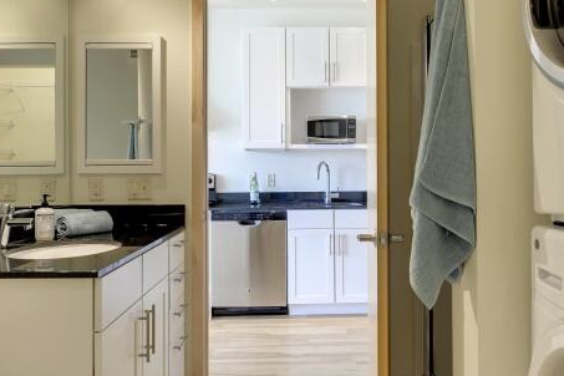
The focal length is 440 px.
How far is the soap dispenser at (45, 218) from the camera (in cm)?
185.5
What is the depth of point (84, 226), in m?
1.999
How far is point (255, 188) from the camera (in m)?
4.051
